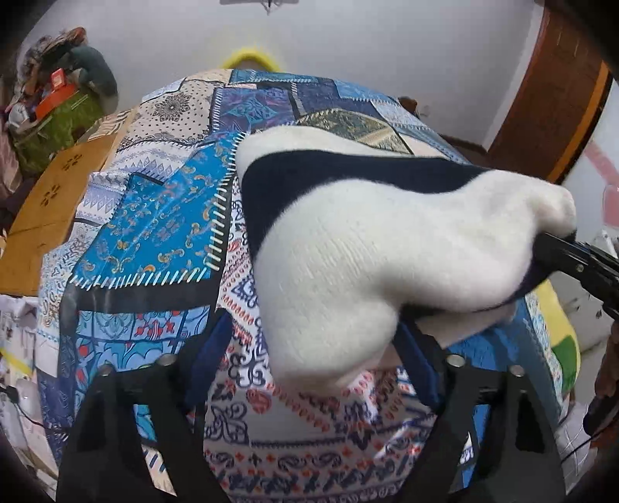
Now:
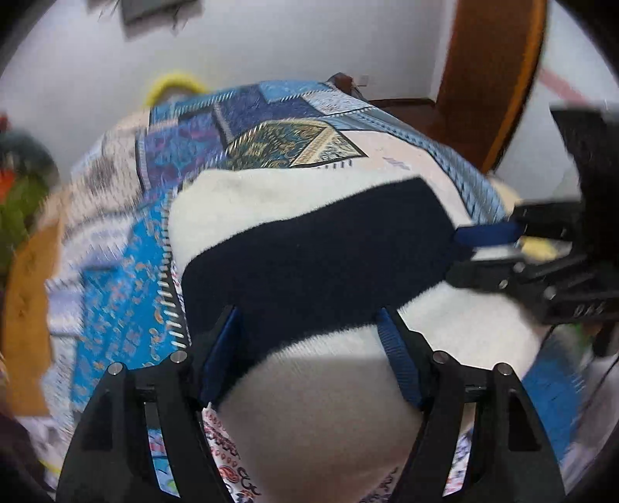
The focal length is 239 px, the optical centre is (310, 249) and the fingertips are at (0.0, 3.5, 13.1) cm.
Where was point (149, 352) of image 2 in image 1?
[184, 240]
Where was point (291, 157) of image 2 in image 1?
[356, 136]
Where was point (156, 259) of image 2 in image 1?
[218, 174]
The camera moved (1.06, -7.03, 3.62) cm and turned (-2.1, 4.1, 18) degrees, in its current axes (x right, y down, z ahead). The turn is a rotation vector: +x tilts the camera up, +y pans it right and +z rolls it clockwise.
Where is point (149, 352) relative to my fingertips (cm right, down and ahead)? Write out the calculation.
Match in image 1: (184, 240)
Lens distortion: too large to triangulate
Depth by eye ≈ 16.9 cm
Right of the camera ≈ -14.9 cm
Down from the camera ≈ 9.5 cm
From the fingertips = (right, down, depth) − fingertips = (-14.9, 9.5, 16.9) − (0.0, 3.5, 13.1) = (-14.9, 6.0, 3.8) cm
Between the fingers? no
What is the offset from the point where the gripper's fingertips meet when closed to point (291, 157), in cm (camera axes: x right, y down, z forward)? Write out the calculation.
Match in image 1: (356, 136)
Lens distortion: too large to triangulate
Depth by eye ≈ 26.1 cm
Right of the camera ≈ -2.1 cm
Down from the camera ≈ -10.7 cm
From the fingertips = (right, down, depth) − fingertips = (-2.1, -10.7, 26.1) − (0.0, 3.5, 13.1) = (-2.1, -14.2, 13.0) cm
Between the fingers? no
